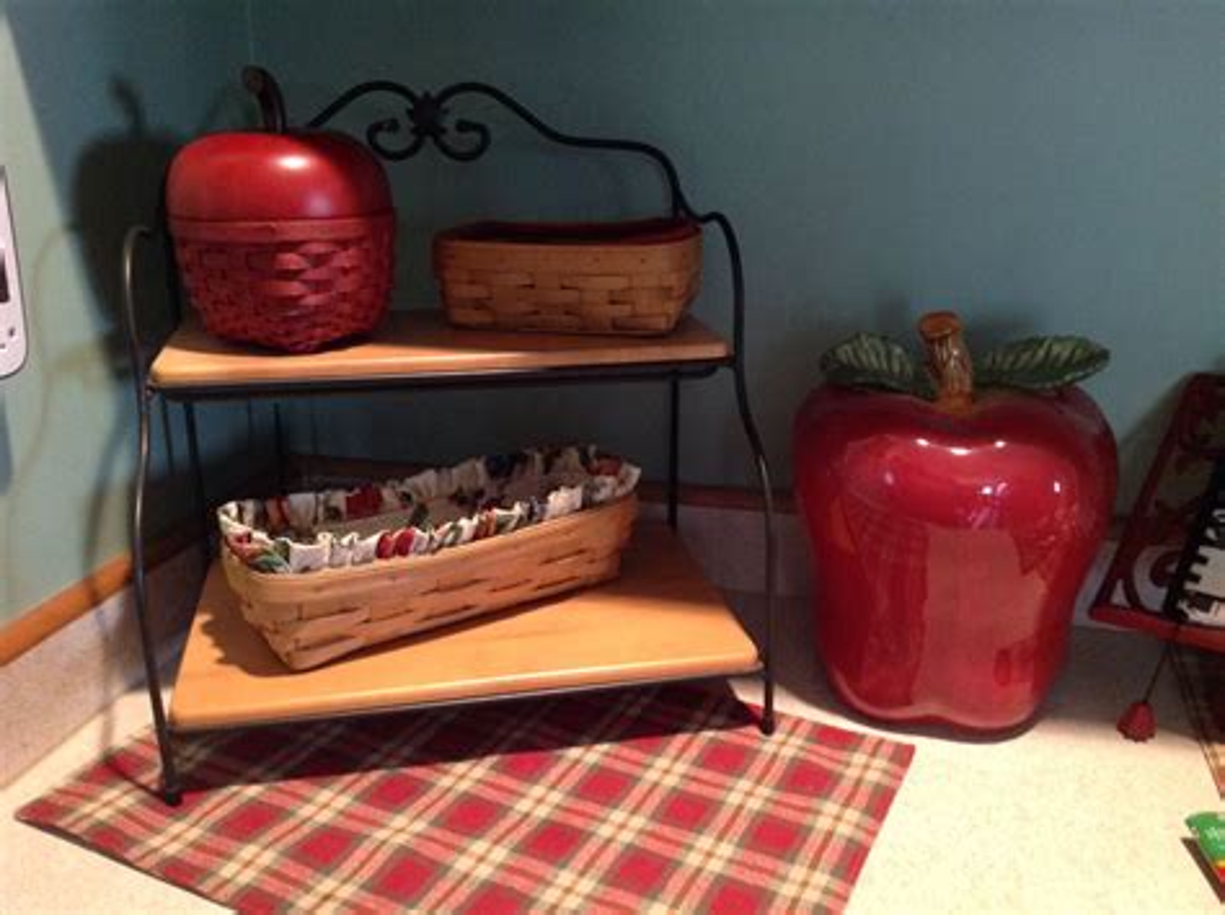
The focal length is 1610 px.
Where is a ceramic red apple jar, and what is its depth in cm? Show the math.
Location: (949, 520)
Edge pixels: (934, 722), (960, 324)
Apparent span = sqrt((960 - 934)^2 + (722 - 324)^2) = 399 px
True span ≈ 30.6 cm
Distance = focal length * true span / apparent span = 1610 * 30.6 / 399 = 123.5 cm
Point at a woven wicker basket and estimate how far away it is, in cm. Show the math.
Location: (430, 588)
Edge pixels: (254, 624), (626, 541)
Apparent span = sqrt((626 - 254)^2 + (624 - 541)^2) = 381 px
True span ≈ 29.4 cm
Distance = focal length * true span / apparent span = 1610 * 29.4 / 381 = 124.2 cm
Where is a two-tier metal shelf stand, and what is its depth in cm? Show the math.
Location: (450, 357)
Edge pixels: (140, 611), (745, 383)
Apparent span = sqrt((745 - 140)^2 + (611 - 383)^2) = 647 px
True span ≈ 49.9 cm
Distance = focal length * true span / apparent span = 1610 * 49.9 / 647 = 124.2 cm
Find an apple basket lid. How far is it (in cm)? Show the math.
Location: (275, 177)
Edge pixels: (166, 182), (386, 177)
Apparent span = sqrt((386 - 166)^2 + (182 - 177)^2) = 220 px
True span ≈ 16.1 cm
Distance = focal length * true span / apparent span = 1610 * 16.1 / 220 = 117.8 cm
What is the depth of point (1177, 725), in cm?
128.7
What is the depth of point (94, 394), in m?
1.282
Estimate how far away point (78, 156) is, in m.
1.247
